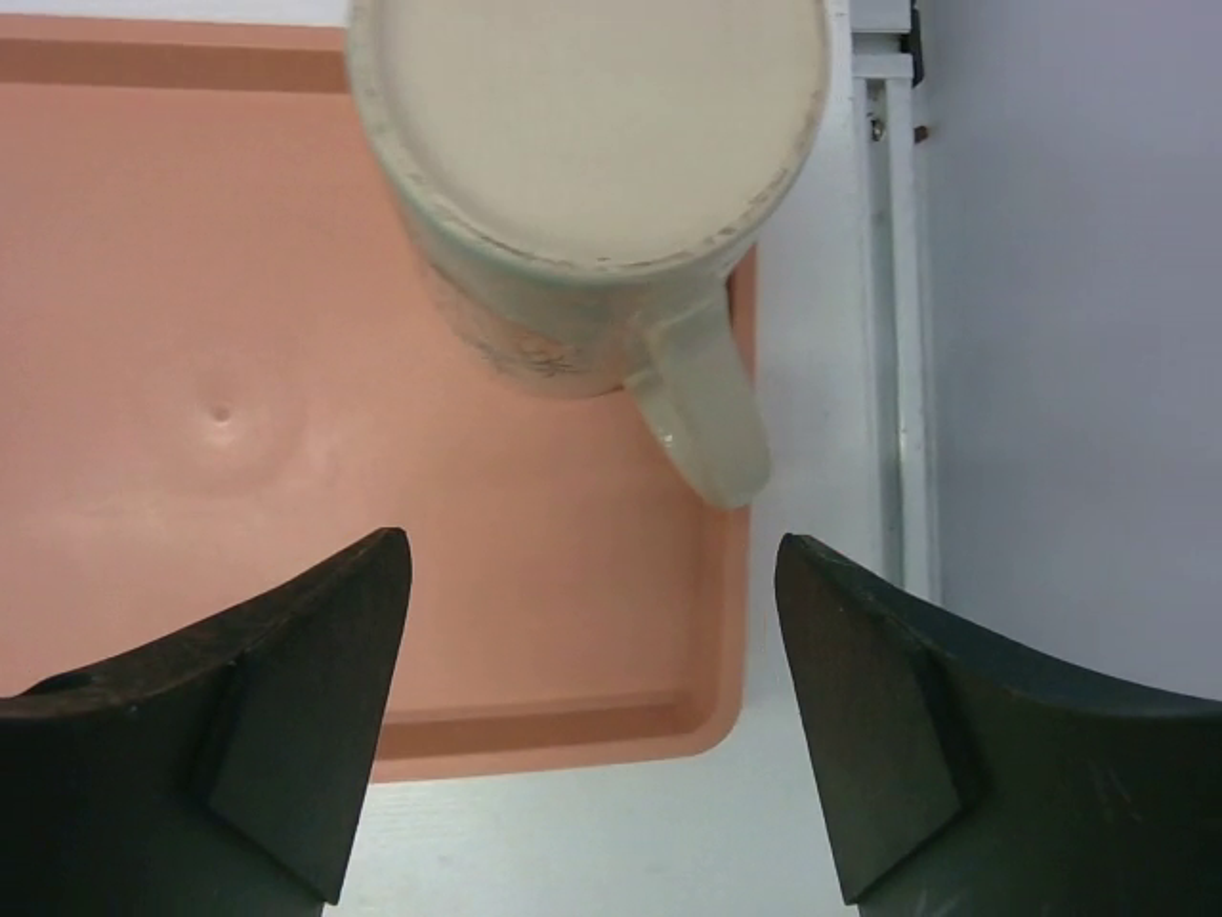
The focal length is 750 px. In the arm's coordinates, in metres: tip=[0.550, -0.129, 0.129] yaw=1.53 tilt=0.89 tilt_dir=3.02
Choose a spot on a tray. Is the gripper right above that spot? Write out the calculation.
Tray: pixel (191, 289)
Going straight down, the gripper lands at: (567, 517)
Error right in the picture ≈ -0.123 m
Error up in the picture ≈ 0.075 m
Picture right, in the arm's axes = (cos(yaw), sin(yaw)) = (cos(1.53), sin(1.53)) = (0.041, 0.999)
Picture up, in the arm's axes = (-sin(yaw), cos(yaw)) = (-0.999, 0.041)
Move = error right × picture right + error up × picture up = -0.123 × (0.041, 0.999) + 0.075 × (-0.999, 0.041) = (-0.080, -0.120) m
Target = tip + move = (0.550, -0.129) + (-0.080, -0.120) = (0.470, -0.249) m
Distance to move = √((-0.080)² + (-0.120)²) = 0.144 m
Lined up (within 0.02 m)? 0.144 ≥ 0.02, so no
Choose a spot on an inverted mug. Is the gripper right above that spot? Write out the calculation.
Inverted mug: pixel (592, 172)
Going straight down, the gripper lands at: (567, 517)
Error right in the picture ≈ -0.003 m
Error up in the picture ≈ 0.060 m
Picture right, in the arm's axes = (cos(yaw), sin(yaw)) = (cos(1.53), sin(1.53)) = (0.041, 0.999)
Picture up, in the arm's axes = (-sin(yaw), cos(yaw)) = (-0.999, 0.041)
Move = error right × picture right + error up × picture up = -0.003 × (0.041, 0.999) + 0.060 × (-0.999, 0.041) = (-0.060, -0.001) m
Target = tip + move = (0.550, -0.129) + (-0.060, -0.001) = (0.490, -0.130) m
Distance to move = √((-0.060)² + (-0.001)²) = 0.060 m
Lined up (within 0.02 m)? 0.060 ≥ 0.02, so no
